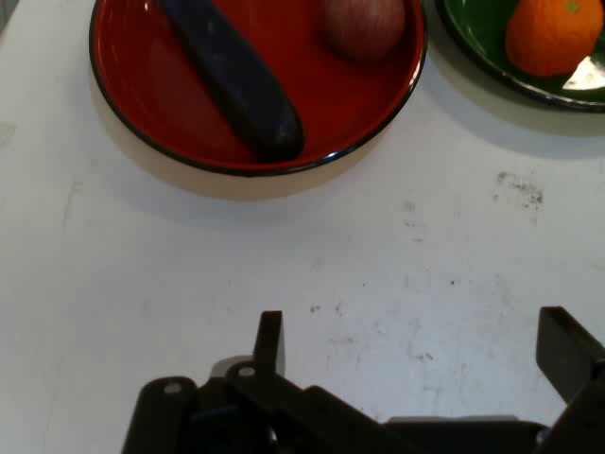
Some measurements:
The distance from the camera to the surface at (33,66) is 0.453 m.
The straight-line distance between the surface at (355,78) and the surface at (346,207) is 0.109 m.
When the surface at (346,207) and the surface at (112,426) are compared by camera distance, the farther is the surface at (346,207).
Judging by eye, the surface at (200,182) is 0.416 m from the camera.
